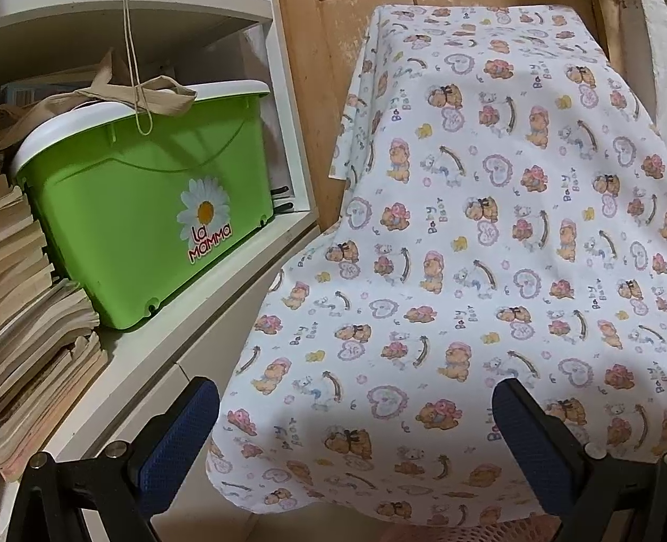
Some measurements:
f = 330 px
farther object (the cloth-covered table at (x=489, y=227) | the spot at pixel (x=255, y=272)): spot at pixel (x=255, y=272)
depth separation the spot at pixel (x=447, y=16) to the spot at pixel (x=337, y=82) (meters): 0.268
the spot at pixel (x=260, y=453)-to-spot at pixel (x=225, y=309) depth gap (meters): 0.181
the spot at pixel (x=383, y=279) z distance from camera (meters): 0.379
